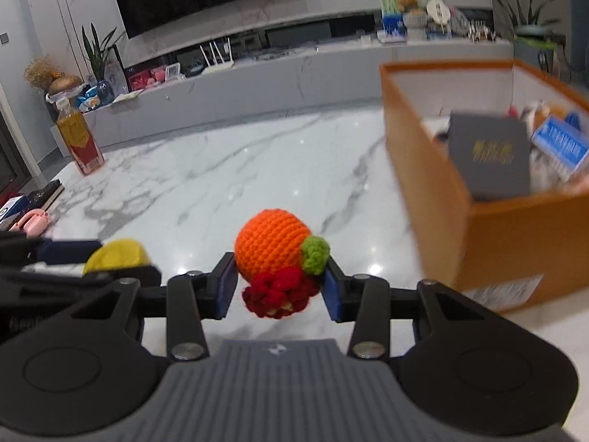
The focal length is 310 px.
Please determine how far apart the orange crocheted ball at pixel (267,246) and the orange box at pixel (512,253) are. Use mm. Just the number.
142
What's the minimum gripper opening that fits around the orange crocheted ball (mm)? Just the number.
36
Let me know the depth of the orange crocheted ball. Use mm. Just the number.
131
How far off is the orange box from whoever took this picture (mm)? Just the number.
141
